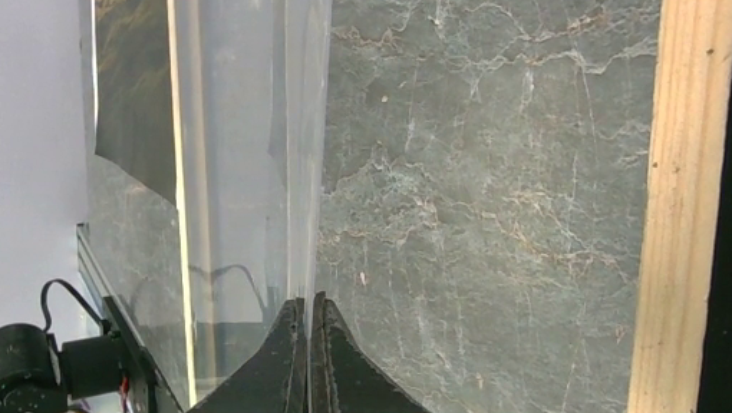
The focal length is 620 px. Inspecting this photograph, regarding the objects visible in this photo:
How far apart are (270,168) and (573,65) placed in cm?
20.7

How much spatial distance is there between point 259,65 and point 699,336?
0.27 m

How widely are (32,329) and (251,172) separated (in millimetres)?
386

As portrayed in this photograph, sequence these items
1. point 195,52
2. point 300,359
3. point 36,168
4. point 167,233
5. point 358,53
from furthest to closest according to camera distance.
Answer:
point 36,168, point 167,233, point 195,52, point 358,53, point 300,359

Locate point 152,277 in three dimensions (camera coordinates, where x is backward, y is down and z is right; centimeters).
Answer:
(-55.0, 6.5, -19.5)

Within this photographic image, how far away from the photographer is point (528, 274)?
18.9cm

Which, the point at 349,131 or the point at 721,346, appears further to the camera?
the point at 349,131

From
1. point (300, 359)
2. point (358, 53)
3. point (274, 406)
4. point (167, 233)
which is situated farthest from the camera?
point (167, 233)

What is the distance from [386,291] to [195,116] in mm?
213

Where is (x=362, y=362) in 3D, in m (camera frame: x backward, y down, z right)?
(-0.101, 0.026, -0.001)

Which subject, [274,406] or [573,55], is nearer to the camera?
[274,406]

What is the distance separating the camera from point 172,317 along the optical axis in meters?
0.51

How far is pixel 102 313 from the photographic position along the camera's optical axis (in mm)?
728

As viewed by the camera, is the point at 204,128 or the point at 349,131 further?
the point at 204,128

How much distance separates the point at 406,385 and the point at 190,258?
0.25 m

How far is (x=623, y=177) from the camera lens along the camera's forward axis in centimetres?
16.2

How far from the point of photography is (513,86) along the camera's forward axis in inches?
7.45

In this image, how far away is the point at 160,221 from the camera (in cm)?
51.6

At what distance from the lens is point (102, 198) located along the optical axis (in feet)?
2.33

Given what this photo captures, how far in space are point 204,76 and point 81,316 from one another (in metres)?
0.67

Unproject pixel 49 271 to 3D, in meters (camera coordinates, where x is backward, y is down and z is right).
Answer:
(-0.879, 0.096, -0.470)

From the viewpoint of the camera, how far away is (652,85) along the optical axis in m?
0.15

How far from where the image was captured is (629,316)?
0.16 m
